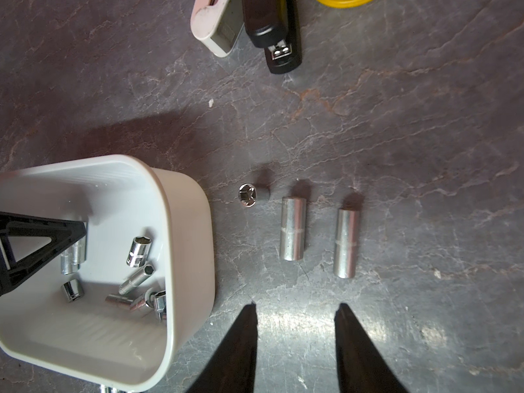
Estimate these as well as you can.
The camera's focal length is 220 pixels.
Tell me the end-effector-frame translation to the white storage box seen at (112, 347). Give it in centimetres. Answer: In the end effector's own frame, reaching the white storage box seen at (112, 347) takes a move of 16.9 cm to the left, 12.3 cm down and 6.0 cm forward.
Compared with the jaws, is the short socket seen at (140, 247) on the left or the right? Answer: That's left.
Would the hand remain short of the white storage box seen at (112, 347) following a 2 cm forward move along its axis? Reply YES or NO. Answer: YES
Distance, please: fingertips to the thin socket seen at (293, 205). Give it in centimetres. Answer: About 8.7 cm from the thin socket seen at (293, 205).
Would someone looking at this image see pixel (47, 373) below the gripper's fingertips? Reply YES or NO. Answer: YES.
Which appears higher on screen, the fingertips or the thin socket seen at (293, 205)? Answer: In the photo, the thin socket seen at (293, 205) appears higher than the fingertips.
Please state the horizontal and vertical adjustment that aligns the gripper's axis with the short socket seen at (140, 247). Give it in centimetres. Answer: The sideways and vertical offset from the gripper's axis to the short socket seen at (140, 247) is 15.9 cm to the left and 6.1 cm down.
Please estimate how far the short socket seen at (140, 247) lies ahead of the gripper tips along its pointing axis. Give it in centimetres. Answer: Approx. 11.8 cm.
